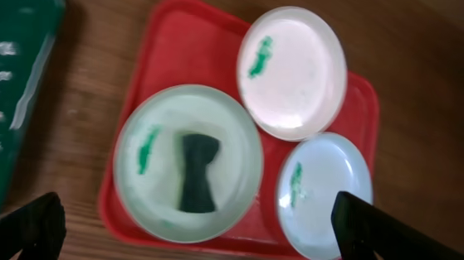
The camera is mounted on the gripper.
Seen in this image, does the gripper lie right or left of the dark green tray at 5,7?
right
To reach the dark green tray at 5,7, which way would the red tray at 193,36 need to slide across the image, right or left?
left
